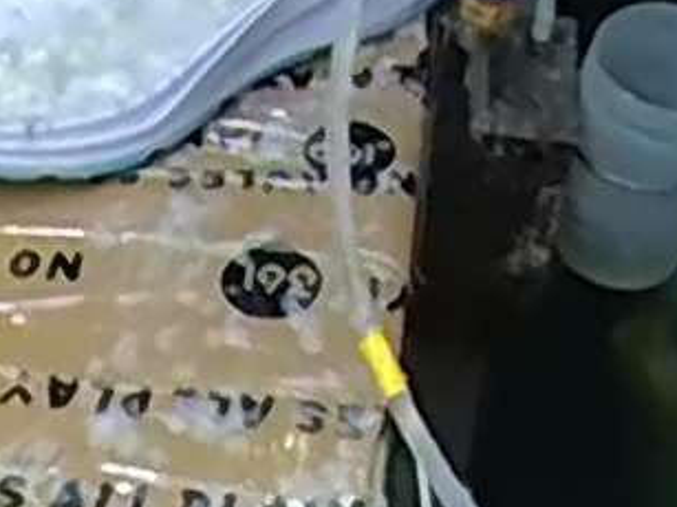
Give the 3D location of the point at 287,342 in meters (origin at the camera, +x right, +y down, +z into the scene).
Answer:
(-0.017, 0.030, 0.521)

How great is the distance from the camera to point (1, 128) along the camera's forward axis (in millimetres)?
535

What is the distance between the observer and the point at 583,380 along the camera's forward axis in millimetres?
1460

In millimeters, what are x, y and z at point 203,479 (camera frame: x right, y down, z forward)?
(-41, 69, 477)

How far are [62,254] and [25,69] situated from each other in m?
0.08

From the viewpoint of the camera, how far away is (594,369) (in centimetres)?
144.5

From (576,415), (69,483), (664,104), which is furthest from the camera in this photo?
(576,415)

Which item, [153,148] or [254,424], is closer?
[254,424]

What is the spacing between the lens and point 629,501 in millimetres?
1547

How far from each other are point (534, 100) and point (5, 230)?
0.27 m

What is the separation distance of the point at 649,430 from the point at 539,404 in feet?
0.36

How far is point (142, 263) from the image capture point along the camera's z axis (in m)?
0.54

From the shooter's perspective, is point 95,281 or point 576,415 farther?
point 576,415

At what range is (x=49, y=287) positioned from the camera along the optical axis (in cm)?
53.1

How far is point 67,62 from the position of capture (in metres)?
0.58

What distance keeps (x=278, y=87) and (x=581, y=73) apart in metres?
0.16

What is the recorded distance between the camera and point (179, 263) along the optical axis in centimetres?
54.1

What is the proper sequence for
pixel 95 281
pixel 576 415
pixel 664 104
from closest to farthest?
pixel 95 281, pixel 664 104, pixel 576 415

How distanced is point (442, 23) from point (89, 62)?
15.9 cm

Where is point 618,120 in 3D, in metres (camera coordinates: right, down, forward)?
(0.126, -0.060, 0.704)

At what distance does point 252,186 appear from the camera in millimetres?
568

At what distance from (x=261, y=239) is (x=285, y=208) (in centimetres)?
1.7
